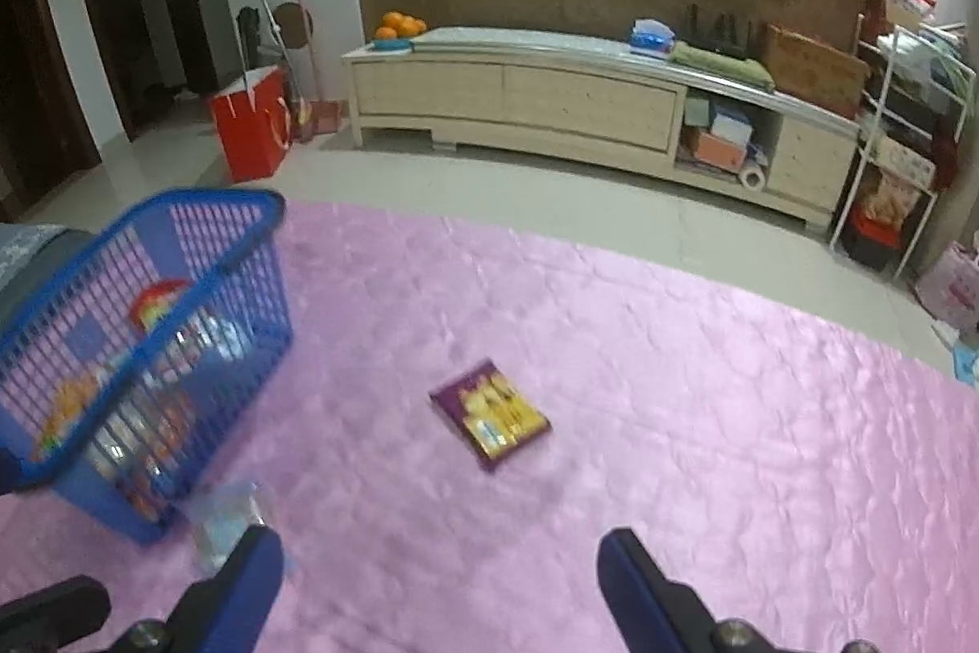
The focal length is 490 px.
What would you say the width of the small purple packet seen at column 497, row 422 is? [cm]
Approx. 4.8cm
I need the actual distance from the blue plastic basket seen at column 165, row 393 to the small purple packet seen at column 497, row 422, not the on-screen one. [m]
Approx. 0.205m
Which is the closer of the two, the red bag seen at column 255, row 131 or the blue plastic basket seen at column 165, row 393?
The blue plastic basket
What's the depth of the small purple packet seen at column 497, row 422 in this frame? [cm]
Approx. 31.6cm
